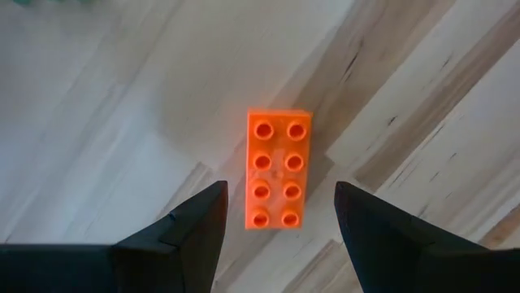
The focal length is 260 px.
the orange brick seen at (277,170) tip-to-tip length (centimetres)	6.4
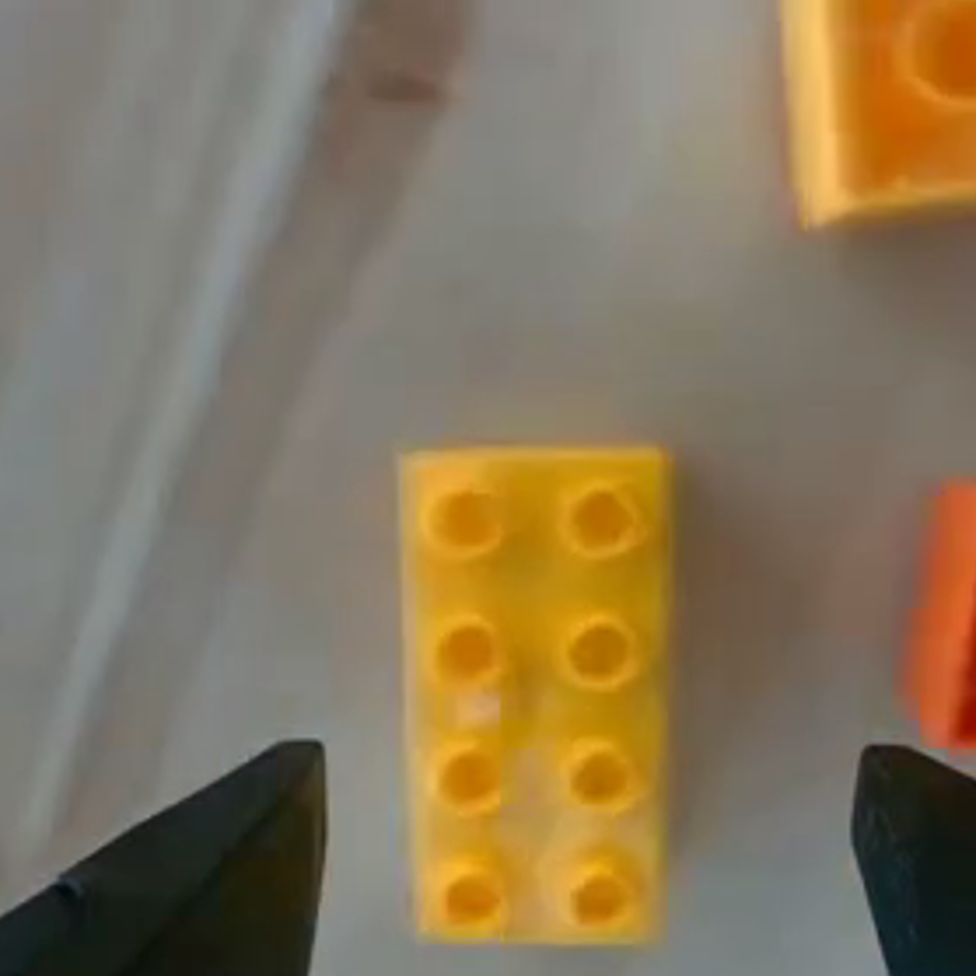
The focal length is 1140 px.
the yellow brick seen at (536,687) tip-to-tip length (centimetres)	6.3
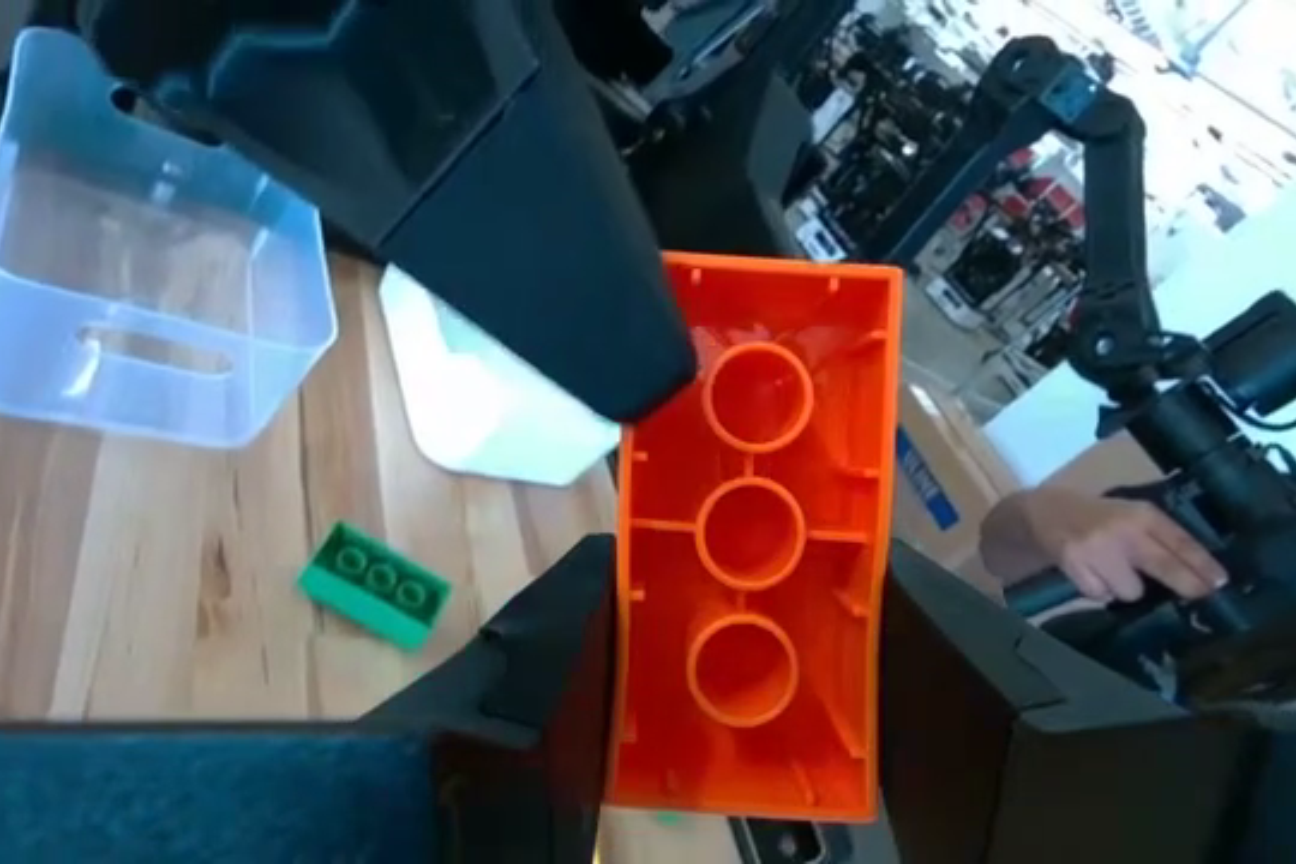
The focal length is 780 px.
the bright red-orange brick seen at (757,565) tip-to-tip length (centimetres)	6.9
